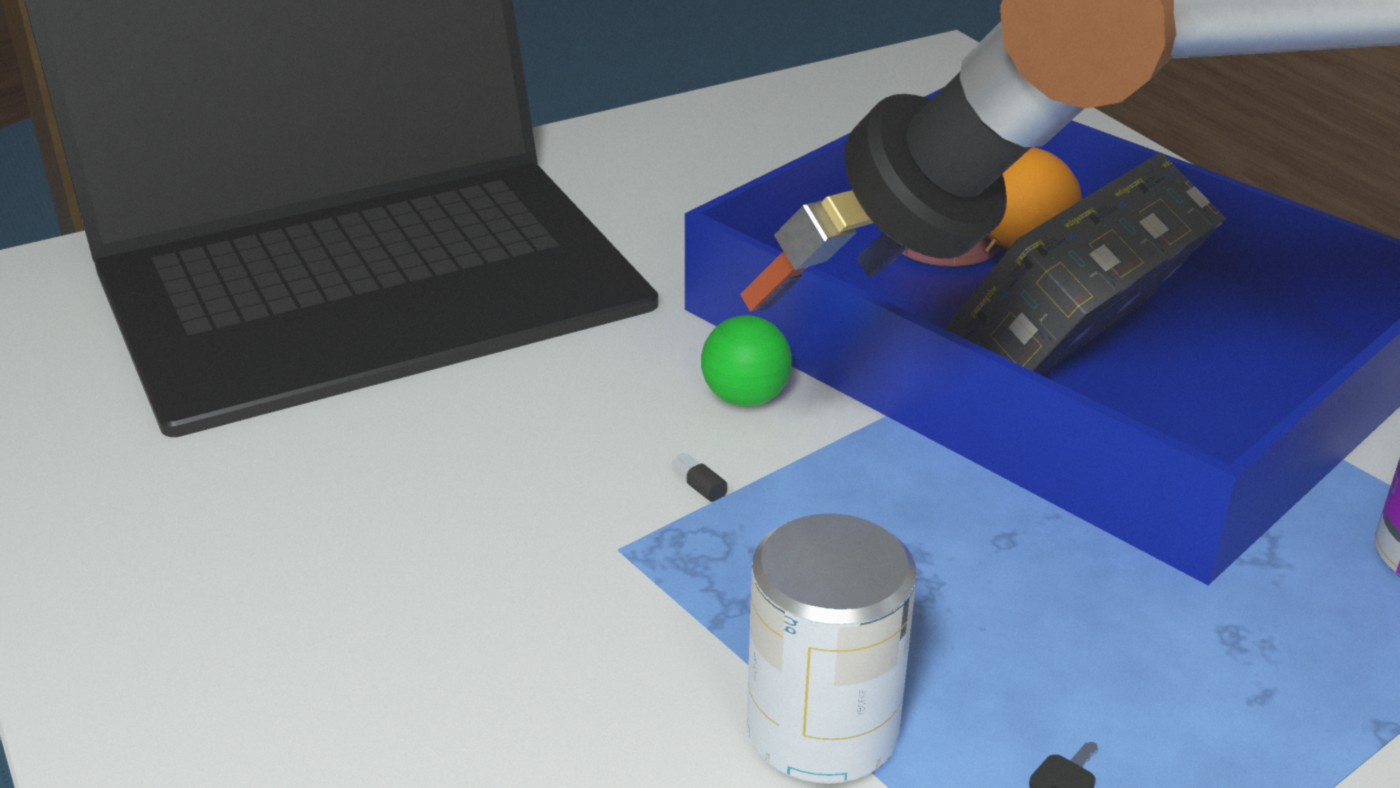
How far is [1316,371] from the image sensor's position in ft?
3.422

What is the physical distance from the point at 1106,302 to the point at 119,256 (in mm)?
676

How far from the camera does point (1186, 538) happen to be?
0.875 m

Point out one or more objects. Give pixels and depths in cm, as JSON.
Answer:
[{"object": "box", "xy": [1087, 266], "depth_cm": 96.4}, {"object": "laptop", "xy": [315, 195], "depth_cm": 119.1}]

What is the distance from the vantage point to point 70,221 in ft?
7.476

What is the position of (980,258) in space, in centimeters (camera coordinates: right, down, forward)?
(19.9, -9.6, 114.3)

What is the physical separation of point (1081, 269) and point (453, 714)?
17.70 inches

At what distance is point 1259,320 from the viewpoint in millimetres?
1093

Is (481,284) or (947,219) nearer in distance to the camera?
(947,219)

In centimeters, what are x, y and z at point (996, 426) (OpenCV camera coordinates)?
(17.3, 1.9, 94.1)

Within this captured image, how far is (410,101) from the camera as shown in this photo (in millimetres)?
1203

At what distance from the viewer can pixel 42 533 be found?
91.0 cm

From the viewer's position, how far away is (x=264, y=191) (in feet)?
3.851

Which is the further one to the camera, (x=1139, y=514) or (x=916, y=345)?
(x=916, y=345)

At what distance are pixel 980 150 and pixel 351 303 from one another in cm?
52.0

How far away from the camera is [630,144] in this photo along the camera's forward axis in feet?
4.312

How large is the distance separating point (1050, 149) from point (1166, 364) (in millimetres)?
224

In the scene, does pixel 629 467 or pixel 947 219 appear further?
pixel 629 467
